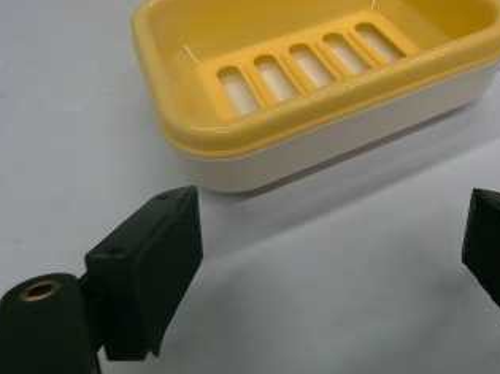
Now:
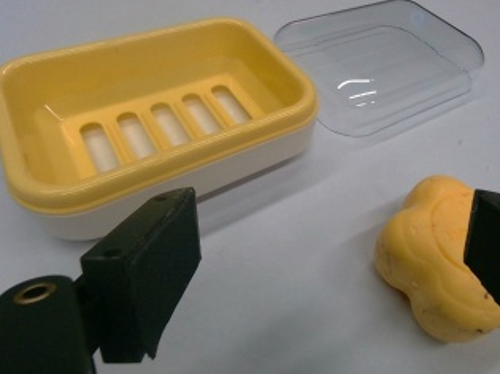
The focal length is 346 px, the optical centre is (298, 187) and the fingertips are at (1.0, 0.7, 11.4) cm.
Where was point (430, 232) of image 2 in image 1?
out of view
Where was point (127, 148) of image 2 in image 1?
[268, 92]
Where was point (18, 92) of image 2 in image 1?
[161, 30]
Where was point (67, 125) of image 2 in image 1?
[204, 70]
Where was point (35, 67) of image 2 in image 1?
[177, 1]
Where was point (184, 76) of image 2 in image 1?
[325, 13]
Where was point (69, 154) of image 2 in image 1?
[208, 99]
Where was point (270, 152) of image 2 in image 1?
[439, 97]
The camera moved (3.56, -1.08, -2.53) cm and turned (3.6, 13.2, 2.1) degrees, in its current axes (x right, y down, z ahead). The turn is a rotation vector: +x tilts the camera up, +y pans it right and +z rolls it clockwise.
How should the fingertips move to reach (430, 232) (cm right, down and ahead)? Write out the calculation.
Same point in image 1: out of view, so can't triangulate
Depth by eye ≈ 12.4 cm
Right of the camera = (x − centre x) × depth / focal length = (430 − 298) × 12.4 / 346 = 4.7 cm
Down from the camera = (y − centre y) × depth / focal length = (232 − 187) × 12.4 / 346 = 1.6 cm
From the fingertips = (right, down, depth) − fingertips = (4.7, 1.6, 12.4) − (1.0, 0.7, 11.4) = (3.7, 0.9, 1.0) cm
Would closing now pinch that exact spot? maybe
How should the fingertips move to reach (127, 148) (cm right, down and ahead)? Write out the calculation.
Same point in image 1: (268, 92)
Lens distortion: small
Corrected for the turn = (268, 92) rotated by (-3.6, -13.2, -2.1) degrees = (182, 114)
Parallax in x = 182 − 127 = 55 px
Pixels from centre = 182 − 298 = -116 px
Depth = (focal length × move right − pixels from centre × move ahead) / parallax = (346 × 3.56 − (-116) × (-2.53)) / 55 = (1231.76 − 293.48) / 55 = 938.28 / 55 = 17.1 cm
Right of the camera = (x − centre x) × depth / focal length = (127 − 298) × 17.1 / 346 = -8.5 cm
Down from the camera = (y − centre y) × depth / focal length = (148 − 187) × 17.1 / 346 = -1.9 cm
From the fingertips = (right, down, depth) − fingertips = (-8.5, -1.9, 17.1) − (1.0, 0.7, 11.4) = (-9.5, -2.6, 5.7) cm
Would closing now pinch that exact spot? no
